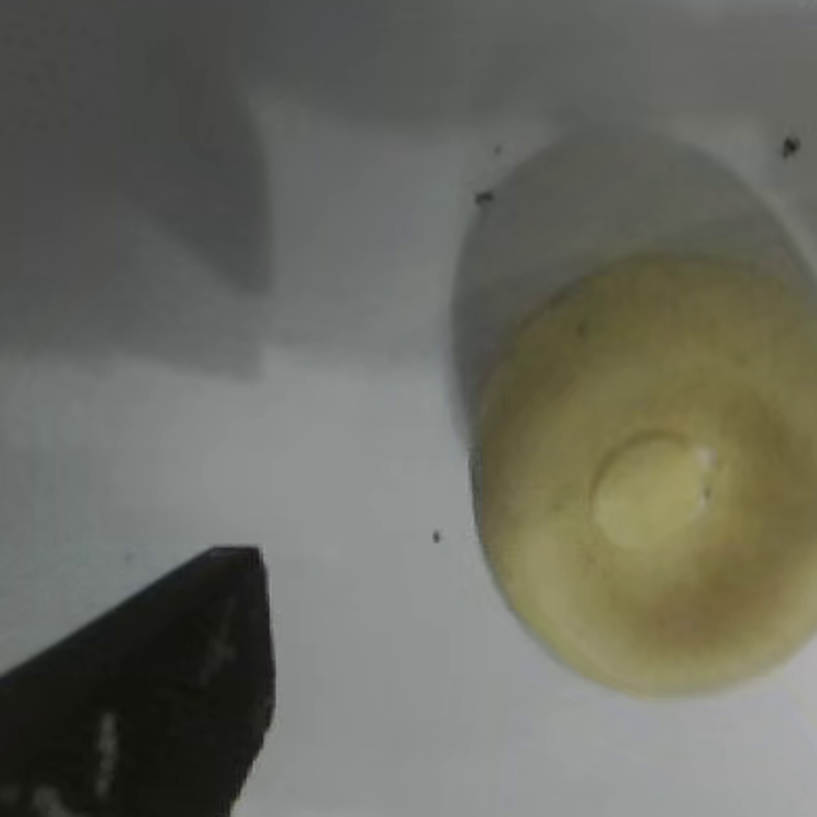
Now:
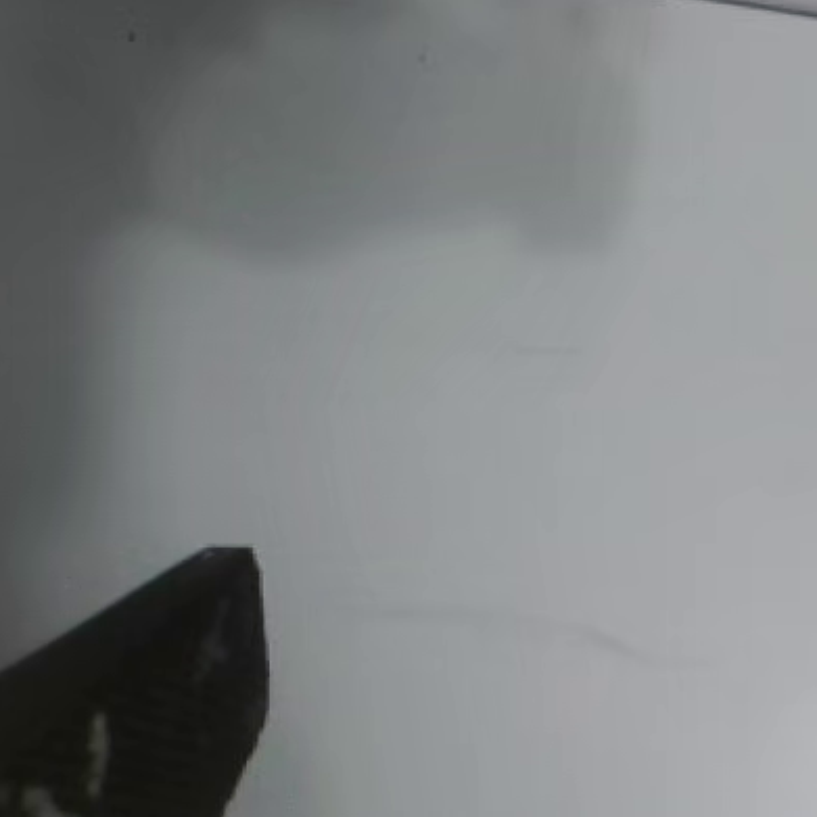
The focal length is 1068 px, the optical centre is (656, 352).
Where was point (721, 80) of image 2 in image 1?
out of view
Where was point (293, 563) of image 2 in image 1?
out of view
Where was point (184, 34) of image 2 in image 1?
out of view
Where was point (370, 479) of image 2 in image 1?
out of view
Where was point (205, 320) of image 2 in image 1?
out of view
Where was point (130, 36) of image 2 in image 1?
out of view
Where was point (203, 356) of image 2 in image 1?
out of view
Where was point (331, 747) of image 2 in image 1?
out of view
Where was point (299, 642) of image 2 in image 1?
out of view
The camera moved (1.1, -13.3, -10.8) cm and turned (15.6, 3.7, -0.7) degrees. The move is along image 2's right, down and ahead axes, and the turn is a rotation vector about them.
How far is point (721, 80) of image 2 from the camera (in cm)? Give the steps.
In image 1: out of view, so can't triangulate
Depth ≈ 29.0 cm
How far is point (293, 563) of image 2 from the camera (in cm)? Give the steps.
In image 1: out of view, so can't triangulate
Depth ≈ 27.2 cm
